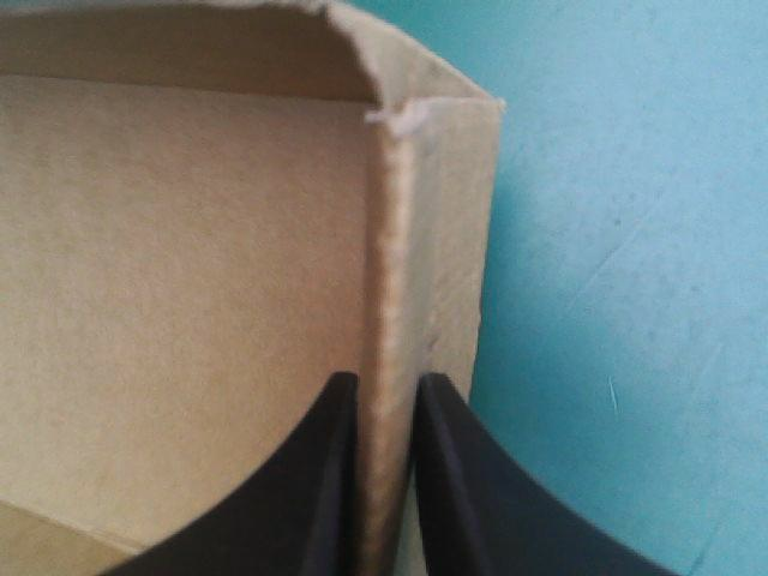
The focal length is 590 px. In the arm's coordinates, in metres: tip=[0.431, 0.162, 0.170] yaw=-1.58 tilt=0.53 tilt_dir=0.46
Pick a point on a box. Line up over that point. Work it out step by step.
Box: pixel (246, 186)
Going straight down, the gripper lands at: (450, 378)
Offset right in the picture ≈ -0.063 m
Offset up in the picture ≈ 0.062 m
Picture right, in the arm's axes = (cos(yaw), sin(yaw)) = (cos(-1.58), sin(-1.58)) = (-0.009, -1.000)
Picture up, in the arm's axes = (-sin(yaw), cos(yaw)) = (1.000, -0.009)
Move = offset right × picture right + offset up × picture up = -0.063 × (-0.009, -1.000) + 0.062 × (1.000, -0.009) = (0.063, 0.062) m
Goal = tip + move = (0.431, 0.162) + (0.063, 0.062) = (0.494, 0.224) m
Distance to move = √(0.063² + 0.062²) = 0.088 m
Lined up before the move (within 0.02 m)? 0.088 ≥ 0.02, so no
